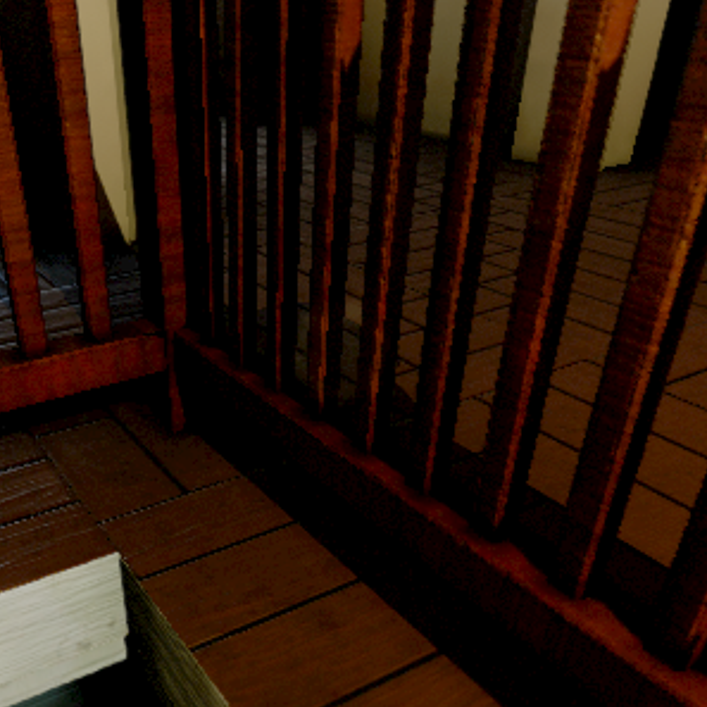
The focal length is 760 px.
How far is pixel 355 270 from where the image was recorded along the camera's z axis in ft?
6.72

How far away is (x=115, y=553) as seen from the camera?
94 cm

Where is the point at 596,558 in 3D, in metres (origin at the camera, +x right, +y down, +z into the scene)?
(0.19, 0.17, 0.65)

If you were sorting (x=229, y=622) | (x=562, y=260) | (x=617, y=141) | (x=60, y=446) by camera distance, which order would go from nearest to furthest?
(x=562, y=260) < (x=229, y=622) < (x=60, y=446) < (x=617, y=141)

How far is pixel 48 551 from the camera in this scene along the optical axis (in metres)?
0.93

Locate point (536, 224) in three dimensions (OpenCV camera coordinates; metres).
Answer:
(0.13, -0.09, 0.64)

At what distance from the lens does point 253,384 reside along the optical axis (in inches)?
40.0

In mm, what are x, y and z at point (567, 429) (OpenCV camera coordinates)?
(332, 136, 1325)

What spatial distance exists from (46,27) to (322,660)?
0.83 meters

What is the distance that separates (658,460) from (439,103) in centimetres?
279

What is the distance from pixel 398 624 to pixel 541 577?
0.24 m

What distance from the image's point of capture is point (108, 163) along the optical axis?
210 centimetres

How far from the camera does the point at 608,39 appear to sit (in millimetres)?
575

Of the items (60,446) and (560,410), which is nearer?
(60,446)

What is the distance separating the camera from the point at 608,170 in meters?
3.16

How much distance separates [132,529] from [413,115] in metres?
0.62

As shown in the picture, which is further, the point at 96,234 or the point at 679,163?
the point at 96,234

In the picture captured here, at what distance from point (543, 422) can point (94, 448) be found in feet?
2.44

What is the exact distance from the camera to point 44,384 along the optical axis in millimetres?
1069

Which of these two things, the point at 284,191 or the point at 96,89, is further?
the point at 96,89

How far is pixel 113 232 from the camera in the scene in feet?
7.12

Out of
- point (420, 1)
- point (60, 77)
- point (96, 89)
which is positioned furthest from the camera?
point (96, 89)

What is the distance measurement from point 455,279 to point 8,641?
697 mm
